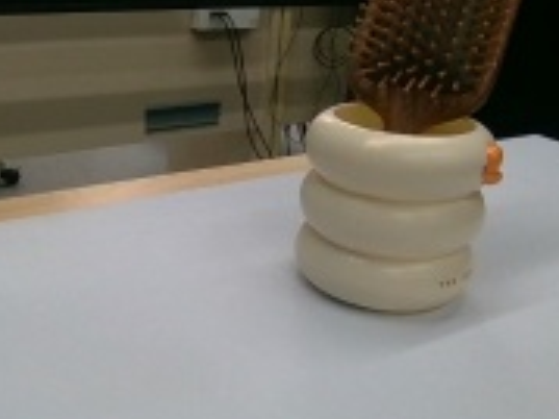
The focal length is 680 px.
The distance between the lens and the cup at (x=388, y=207) is 36.1 cm.
Of pixel (x=148, y=307) and pixel (x=229, y=139), the camera is farther from pixel (x=229, y=139).
The z-distance from the camera to pixel (x=185, y=70) is 167.5 cm.
Out of pixel (x=235, y=220) and pixel (x=404, y=361), closest to the camera is pixel (x=404, y=361).
